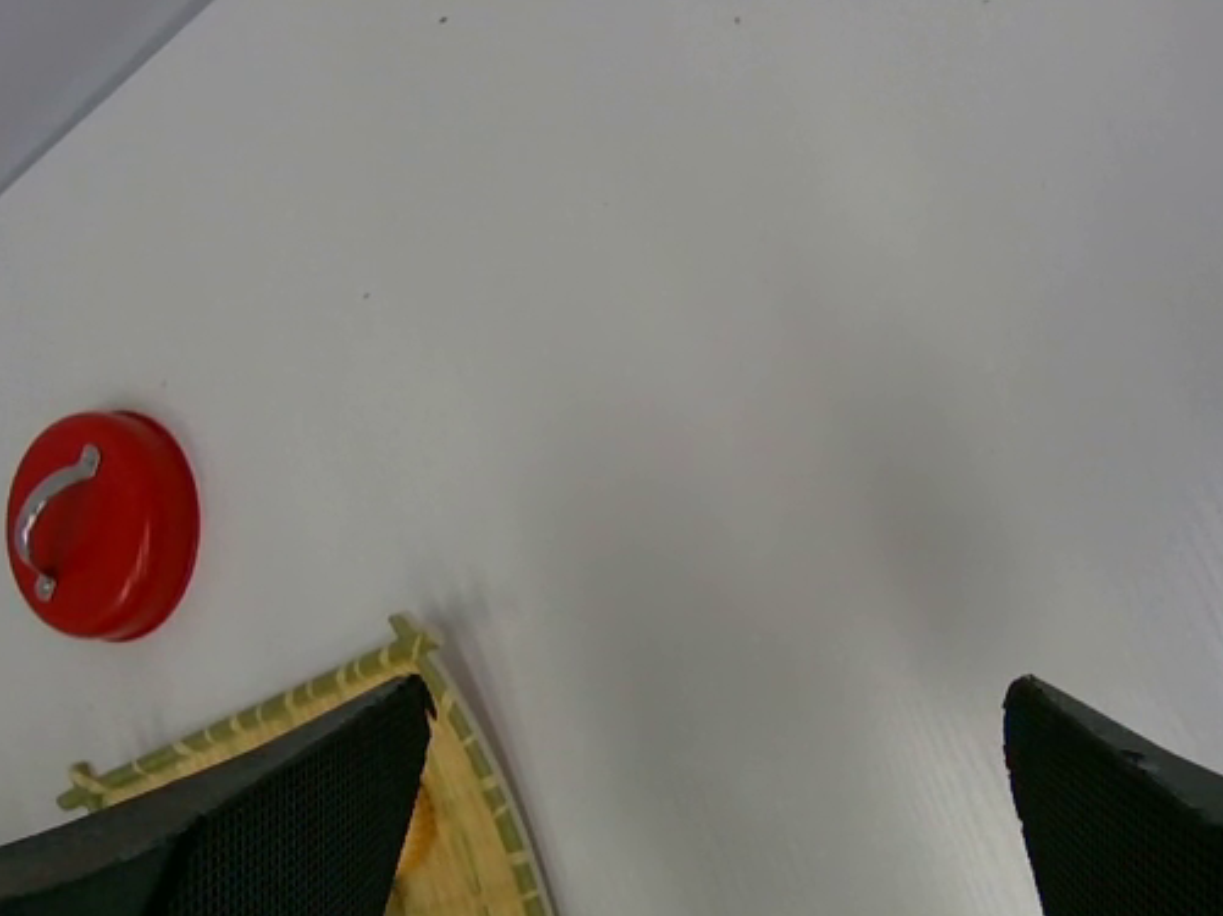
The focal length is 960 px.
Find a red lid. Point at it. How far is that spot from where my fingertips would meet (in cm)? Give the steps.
Where the fingertips would meet: at (708, 692), depth ~ 14.9 cm
Red lid: at (101, 511), depth ~ 42.6 cm
Forward = object depth - fingertip depth = 42.6 - 14.9 = 27.7 cm
Right of the fingertips ~ -28.0 cm
Down from the fingertips ~ -4.3 cm
Straight-line distance = sqrt(forward**2 + right**2 + down**2) = sqrt(27.7**2 + (-28.0)**2 + (-4.3)**2) = 39.6 cm
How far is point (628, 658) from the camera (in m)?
0.348
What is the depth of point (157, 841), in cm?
8.4
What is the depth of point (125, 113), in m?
0.459
